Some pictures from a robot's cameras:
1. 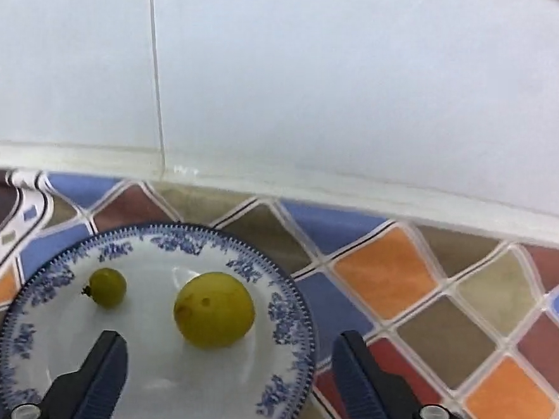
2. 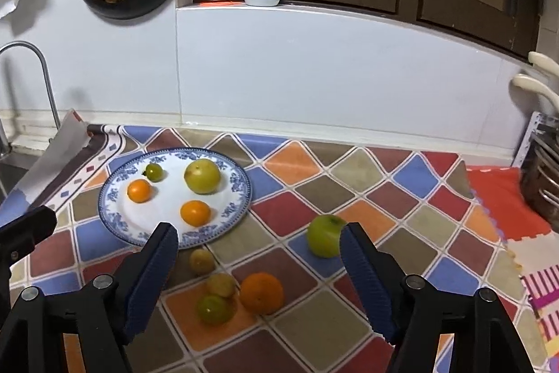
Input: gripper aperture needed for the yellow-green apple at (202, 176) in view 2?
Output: It's about 4.9 cm across.
